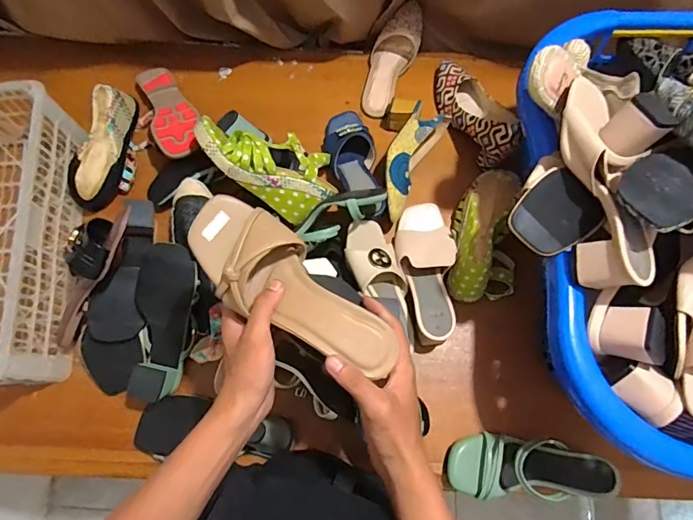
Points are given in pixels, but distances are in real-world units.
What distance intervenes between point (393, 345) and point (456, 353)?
33.0cm

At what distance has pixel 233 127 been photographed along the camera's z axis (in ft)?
2.415

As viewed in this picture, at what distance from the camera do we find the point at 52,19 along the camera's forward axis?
788 millimetres

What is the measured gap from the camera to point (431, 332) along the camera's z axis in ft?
2.101

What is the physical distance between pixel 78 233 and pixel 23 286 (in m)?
0.162

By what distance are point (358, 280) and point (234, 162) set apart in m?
0.258

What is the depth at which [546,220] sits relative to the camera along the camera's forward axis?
50.5 centimetres

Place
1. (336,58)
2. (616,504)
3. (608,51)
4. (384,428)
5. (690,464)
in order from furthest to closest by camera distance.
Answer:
(616,504), (336,58), (608,51), (690,464), (384,428)

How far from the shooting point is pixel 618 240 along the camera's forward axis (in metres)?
0.442

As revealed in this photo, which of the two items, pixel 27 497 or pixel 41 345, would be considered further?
pixel 27 497

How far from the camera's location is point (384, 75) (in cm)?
81.5

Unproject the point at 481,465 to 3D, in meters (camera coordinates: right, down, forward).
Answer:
(0.194, 0.296, 0.627)

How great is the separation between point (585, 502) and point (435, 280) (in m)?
1.066

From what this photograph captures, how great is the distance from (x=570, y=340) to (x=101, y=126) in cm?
76.4

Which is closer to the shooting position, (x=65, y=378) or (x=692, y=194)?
(x=692, y=194)

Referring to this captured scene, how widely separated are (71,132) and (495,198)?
718mm

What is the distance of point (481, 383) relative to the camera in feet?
2.311

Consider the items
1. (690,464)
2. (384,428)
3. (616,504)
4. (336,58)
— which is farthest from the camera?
(616,504)

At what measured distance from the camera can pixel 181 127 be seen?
727 millimetres

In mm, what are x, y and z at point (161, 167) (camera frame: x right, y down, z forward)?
(-330, -164, 780)

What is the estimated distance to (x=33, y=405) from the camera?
65.3cm

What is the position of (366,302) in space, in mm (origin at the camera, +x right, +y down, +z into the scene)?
(22, 46, 467)

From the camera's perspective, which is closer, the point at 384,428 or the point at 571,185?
the point at 384,428
